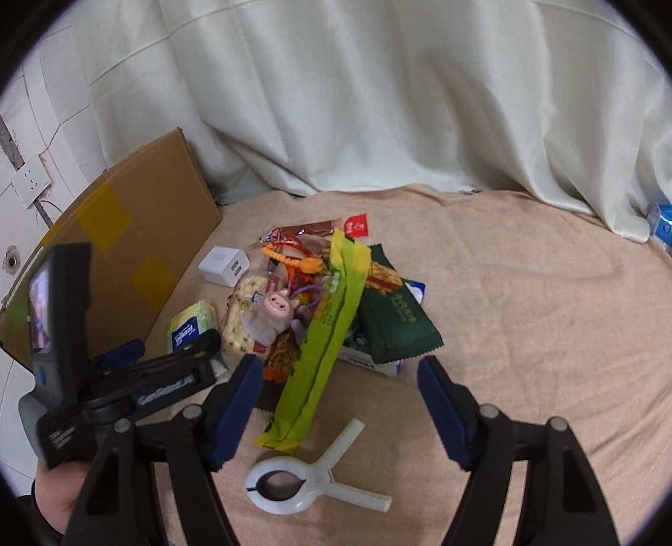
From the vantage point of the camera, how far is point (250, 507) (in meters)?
0.119

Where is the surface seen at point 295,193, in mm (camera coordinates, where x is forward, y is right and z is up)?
(360, -57, 112)

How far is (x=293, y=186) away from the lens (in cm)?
35.3

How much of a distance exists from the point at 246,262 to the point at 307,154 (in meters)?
0.157

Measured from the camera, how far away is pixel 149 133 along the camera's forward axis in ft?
0.899

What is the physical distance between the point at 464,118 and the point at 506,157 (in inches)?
2.55

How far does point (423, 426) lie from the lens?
14.3 centimetres

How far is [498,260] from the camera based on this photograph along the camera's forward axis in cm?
21.8

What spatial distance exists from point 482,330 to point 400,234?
0.131m

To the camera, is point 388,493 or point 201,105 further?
point 201,105

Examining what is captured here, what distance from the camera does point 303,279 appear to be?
0.226 meters

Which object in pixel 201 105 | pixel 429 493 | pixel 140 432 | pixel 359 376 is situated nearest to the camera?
pixel 140 432

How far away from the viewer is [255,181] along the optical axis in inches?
14.79

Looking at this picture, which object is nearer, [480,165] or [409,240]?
[409,240]

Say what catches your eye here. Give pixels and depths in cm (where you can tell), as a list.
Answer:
- cardboard box (136, 254): 22.4 cm
- wall socket (30, 181)
- long green wrapper (326, 341): 14.7 cm
- pink pig toy (274, 315): 16.6 cm
- red-brown bar (309, 231)
- tan cloth (512, 319): 17.5 cm

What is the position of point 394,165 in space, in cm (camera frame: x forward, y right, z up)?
(33.7, 8.0, 14.8)

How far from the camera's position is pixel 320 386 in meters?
0.142

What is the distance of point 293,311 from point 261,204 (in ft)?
0.792
